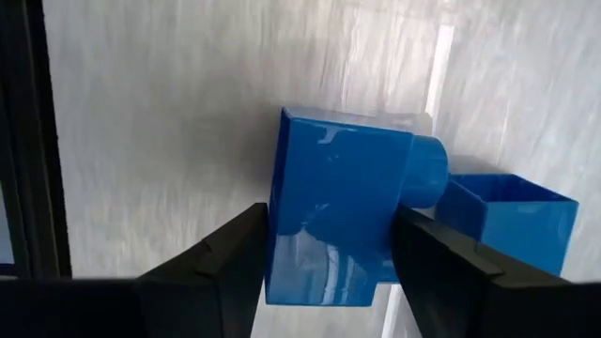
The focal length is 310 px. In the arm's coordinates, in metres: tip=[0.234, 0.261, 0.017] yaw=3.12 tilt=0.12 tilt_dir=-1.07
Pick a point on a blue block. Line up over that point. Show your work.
Blue block: pixel (281, 234)
Going straight down, the gripper lands at: (329, 219)
Gap right in the picture ~ -0.015 m
Gap up in the picture ~ 0.003 m
Picture right, in the arm's axes = (cos(yaw), sin(yaw)) = (cos(3.12), sin(3.12)) = (-1.000, 0.022)
Picture up, in the arm's axes = (-sin(yaw), cos(yaw)) = (-0.022, -1.000)
Move = gap right * picture right + gap up * picture up = -0.015 * (-1.000, 0.022) + 0.003 * (-0.022, -1.000) = (0.015, -0.003) m
Target = tip + move = (0.234, 0.261) + (0.015, -0.003) = (0.249, 0.258) m
Length of the move = sqrt(0.015**2 + (-0.003)**2) = 0.015 m
Already lined up (within 0.02 m)? 0.015 < 0.02, so yes
